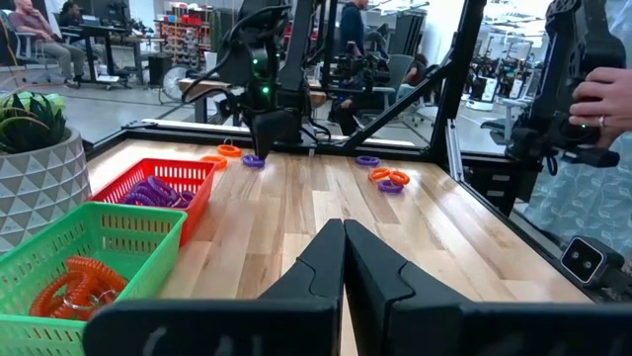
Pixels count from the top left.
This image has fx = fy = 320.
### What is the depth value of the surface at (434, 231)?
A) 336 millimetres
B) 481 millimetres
B

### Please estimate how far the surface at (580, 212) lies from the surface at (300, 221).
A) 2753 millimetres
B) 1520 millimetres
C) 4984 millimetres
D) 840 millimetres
A

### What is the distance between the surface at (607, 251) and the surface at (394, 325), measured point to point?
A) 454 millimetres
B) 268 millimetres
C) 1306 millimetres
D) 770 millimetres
A

